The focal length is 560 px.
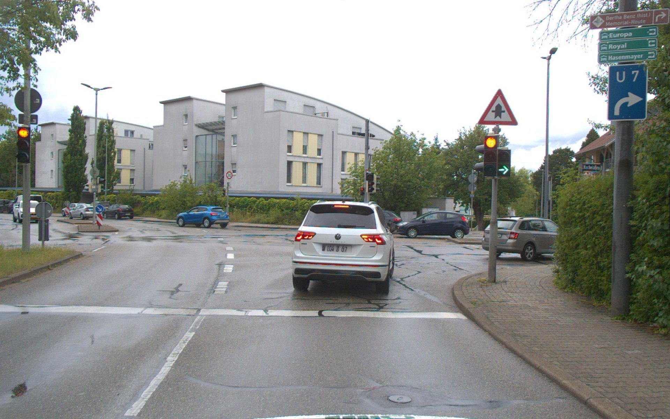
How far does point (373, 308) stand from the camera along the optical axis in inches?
351

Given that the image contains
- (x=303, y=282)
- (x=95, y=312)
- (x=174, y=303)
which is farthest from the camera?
(x=303, y=282)

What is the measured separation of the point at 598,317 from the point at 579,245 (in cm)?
241

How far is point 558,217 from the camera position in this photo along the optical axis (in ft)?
38.2

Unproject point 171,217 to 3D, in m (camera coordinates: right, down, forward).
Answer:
(-15.72, 0.95, 52.49)

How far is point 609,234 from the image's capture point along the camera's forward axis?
884cm

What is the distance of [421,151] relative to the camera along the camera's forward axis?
4091 centimetres

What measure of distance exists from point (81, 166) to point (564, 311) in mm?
75586

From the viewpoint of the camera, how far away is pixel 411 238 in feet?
93.0

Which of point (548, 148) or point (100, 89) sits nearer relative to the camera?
point (548, 148)

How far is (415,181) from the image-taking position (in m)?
38.4

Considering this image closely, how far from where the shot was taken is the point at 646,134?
708 cm

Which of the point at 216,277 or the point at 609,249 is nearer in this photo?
the point at 609,249

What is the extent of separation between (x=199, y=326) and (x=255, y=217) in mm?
38855

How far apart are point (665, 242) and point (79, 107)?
7858 cm

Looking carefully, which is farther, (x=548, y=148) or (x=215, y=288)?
(x=548, y=148)

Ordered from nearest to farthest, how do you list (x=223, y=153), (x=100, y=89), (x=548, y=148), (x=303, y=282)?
(x=303, y=282)
(x=548, y=148)
(x=100, y=89)
(x=223, y=153)

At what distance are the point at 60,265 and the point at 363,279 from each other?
7429 mm

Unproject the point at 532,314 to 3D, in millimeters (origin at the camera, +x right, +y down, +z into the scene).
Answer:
(2784, 1494, 8174)

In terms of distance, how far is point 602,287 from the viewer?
9261 mm

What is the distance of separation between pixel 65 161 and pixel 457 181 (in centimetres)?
5016

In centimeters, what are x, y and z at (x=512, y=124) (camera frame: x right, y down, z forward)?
(363, -165, 1192)

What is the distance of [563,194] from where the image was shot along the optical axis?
11858 mm
